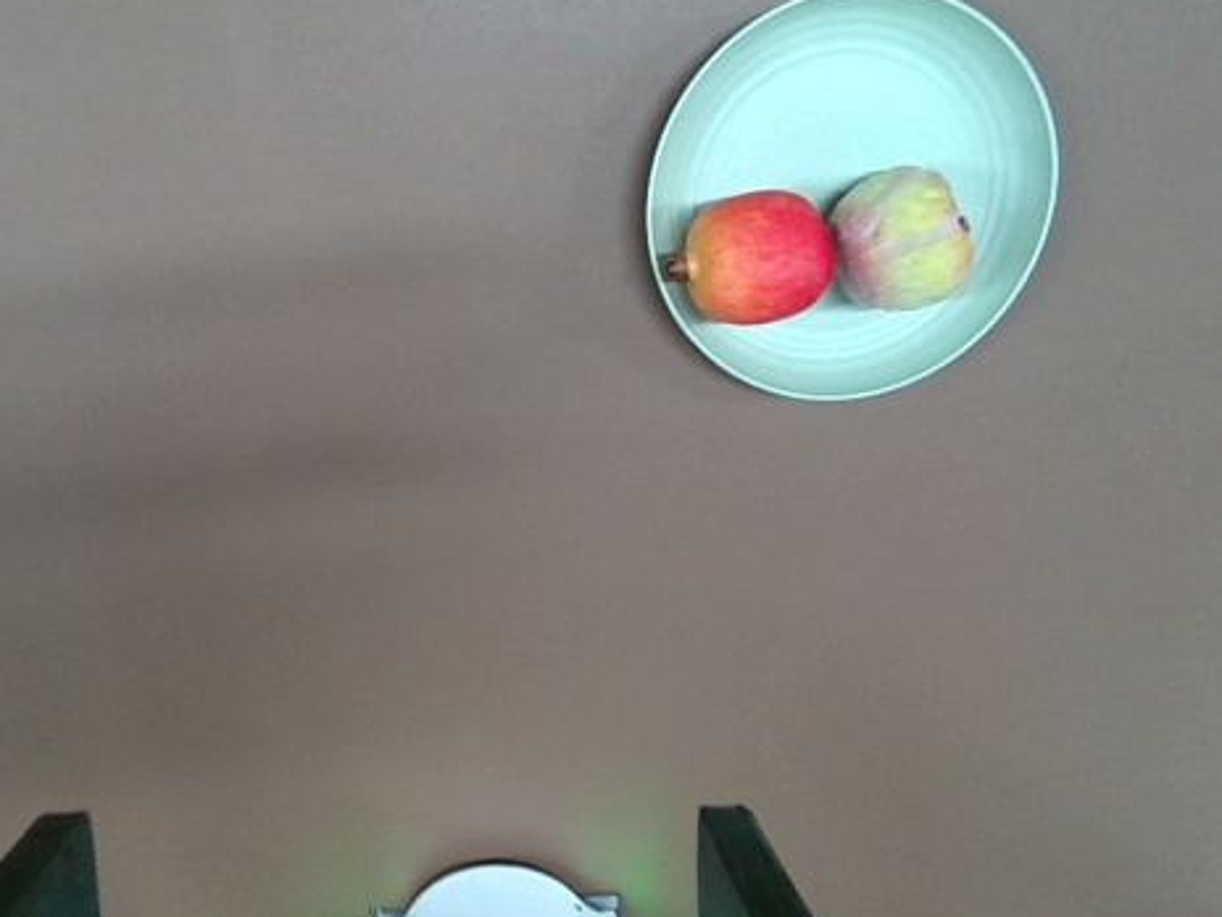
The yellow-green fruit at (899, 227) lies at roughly 522 millimetres from the camera.
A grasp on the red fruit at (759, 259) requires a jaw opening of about 76 millimetres.
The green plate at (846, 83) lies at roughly 553 millimetres from the camera.
